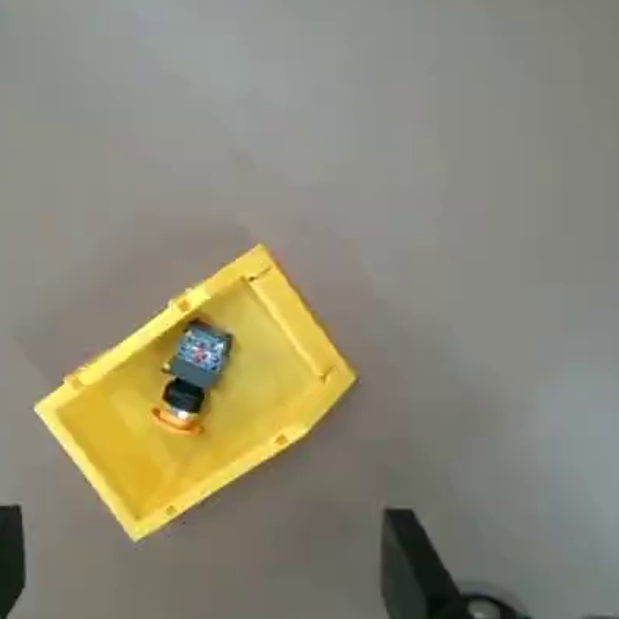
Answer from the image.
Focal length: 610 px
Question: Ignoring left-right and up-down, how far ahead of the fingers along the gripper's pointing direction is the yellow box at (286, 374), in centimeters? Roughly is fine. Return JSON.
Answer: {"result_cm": 29}

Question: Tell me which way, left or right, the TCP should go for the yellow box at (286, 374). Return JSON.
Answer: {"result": "right"}

